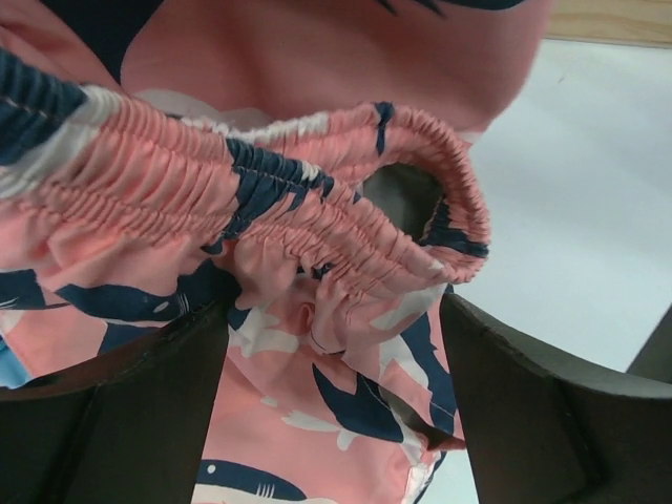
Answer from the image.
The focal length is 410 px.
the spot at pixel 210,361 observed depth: 13 centimeters
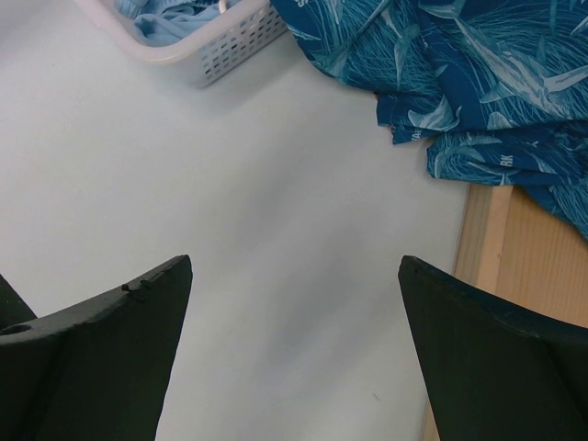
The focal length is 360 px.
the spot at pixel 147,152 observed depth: 36 centimeters
